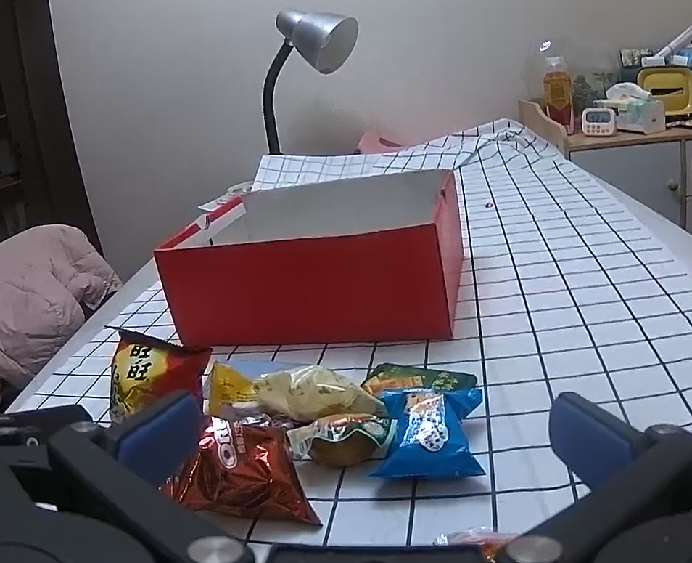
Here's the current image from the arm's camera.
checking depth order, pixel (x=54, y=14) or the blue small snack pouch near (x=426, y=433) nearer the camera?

the blue small snack pouch near (x=426, y=433)

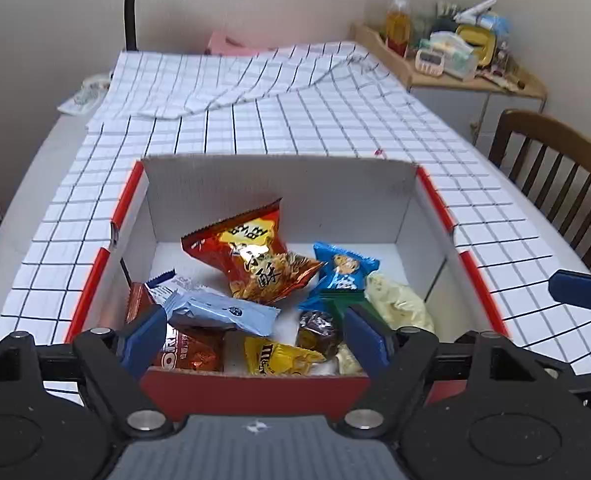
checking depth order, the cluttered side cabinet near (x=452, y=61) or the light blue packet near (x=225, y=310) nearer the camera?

the light blue packet

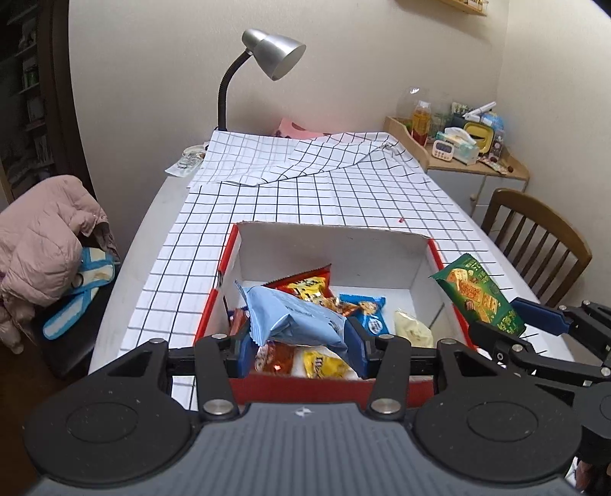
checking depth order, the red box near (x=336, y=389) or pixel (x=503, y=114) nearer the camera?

the red box near (x=336, y=389)

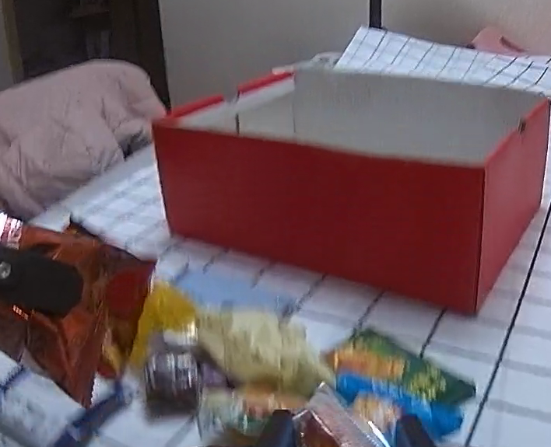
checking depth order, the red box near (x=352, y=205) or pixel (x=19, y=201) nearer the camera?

the red box near (x=352, y=205)

